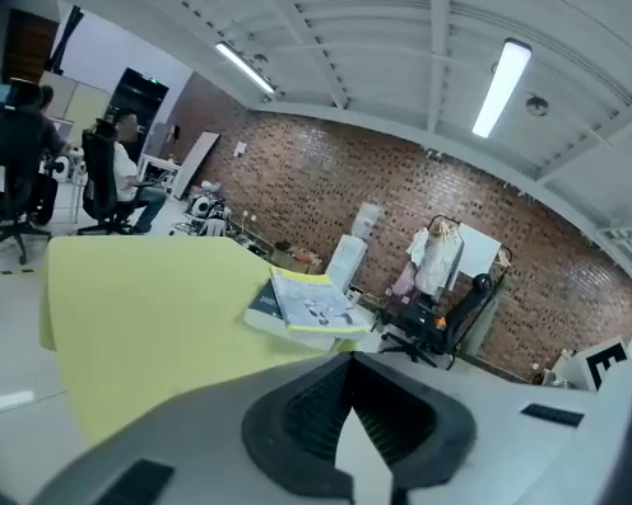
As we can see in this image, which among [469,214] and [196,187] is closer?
[469,214]

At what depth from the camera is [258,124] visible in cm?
376.4

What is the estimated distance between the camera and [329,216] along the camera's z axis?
9.614 ft

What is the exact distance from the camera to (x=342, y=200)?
2.852 meters

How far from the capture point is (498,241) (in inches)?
73.56

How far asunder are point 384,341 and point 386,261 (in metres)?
1.101

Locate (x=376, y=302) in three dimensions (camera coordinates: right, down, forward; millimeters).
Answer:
(840, 701, 2548)

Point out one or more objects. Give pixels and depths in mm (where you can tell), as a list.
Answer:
- stacked books (312, 305): 430 mm
- table (142, 318)

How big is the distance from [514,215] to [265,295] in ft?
10.257

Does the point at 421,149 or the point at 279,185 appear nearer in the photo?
the point at 421,149

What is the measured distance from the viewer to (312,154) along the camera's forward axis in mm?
3128

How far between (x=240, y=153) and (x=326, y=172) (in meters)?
2.204

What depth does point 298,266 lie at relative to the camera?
250.3cm

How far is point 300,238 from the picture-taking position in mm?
3135

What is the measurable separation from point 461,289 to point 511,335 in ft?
3.710

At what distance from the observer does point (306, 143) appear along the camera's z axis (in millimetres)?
3200

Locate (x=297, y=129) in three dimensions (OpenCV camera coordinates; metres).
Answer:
(-0.399, -2.311, 3.315)

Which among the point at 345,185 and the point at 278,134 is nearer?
the point at 345,185
